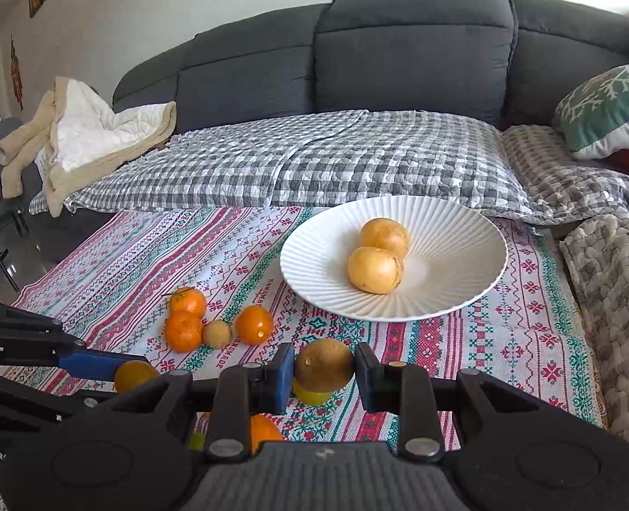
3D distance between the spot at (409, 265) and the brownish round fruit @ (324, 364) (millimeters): 218
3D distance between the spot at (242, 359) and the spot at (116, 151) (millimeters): 1144
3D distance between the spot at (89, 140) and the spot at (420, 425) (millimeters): 1450
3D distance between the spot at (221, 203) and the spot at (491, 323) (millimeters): 443
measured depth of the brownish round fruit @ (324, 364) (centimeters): 13.4
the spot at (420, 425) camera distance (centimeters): 6.3
